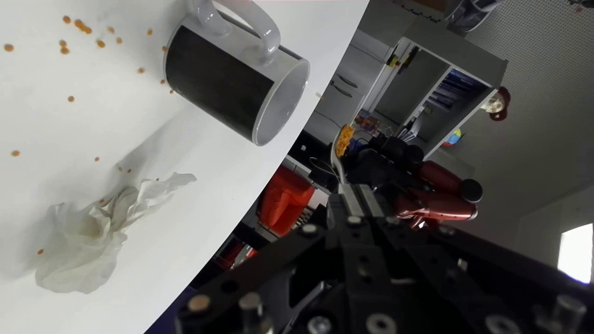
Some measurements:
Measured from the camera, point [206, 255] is 0.793 m away.
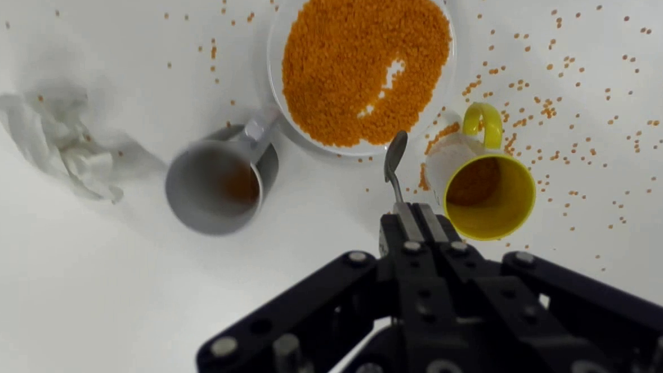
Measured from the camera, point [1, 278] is 0.482 m away.
